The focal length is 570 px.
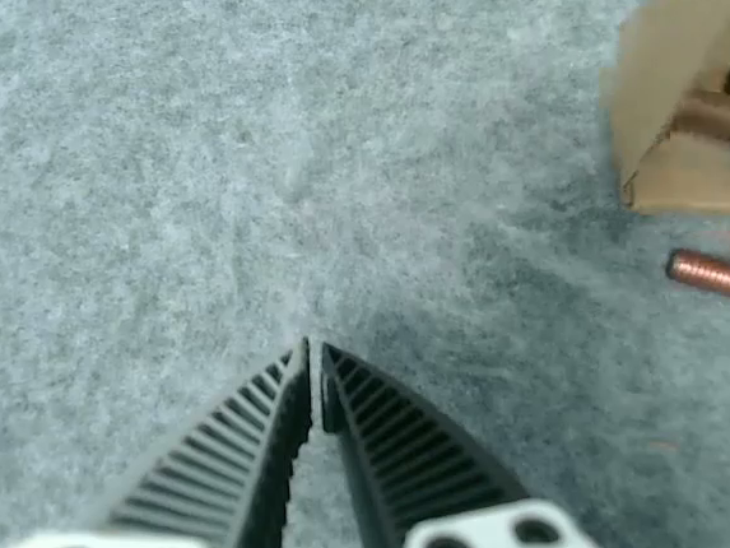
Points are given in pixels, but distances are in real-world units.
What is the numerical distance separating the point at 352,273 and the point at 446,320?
2.9cm

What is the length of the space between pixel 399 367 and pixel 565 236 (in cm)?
5.6

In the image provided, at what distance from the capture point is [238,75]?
181 mm

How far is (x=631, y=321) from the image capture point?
0.471ft

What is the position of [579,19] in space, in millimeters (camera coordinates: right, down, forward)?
(62, -74, 168)

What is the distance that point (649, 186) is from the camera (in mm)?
150

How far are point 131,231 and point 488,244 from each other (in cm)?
10.5

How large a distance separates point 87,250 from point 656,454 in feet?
0.54

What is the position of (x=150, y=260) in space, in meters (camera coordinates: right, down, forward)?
(-0.063, -0.004, 0.170)

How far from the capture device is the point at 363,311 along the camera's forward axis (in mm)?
156

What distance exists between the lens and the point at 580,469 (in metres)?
0.14

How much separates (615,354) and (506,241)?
40mm

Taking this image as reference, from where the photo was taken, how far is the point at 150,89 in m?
0.18

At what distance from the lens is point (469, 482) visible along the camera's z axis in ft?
0.28

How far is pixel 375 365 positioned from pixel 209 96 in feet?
0.33

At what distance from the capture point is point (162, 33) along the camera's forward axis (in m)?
0.19

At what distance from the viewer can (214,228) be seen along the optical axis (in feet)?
0.56

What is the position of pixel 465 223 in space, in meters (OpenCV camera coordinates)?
(0.028, -0.014, 0.158)
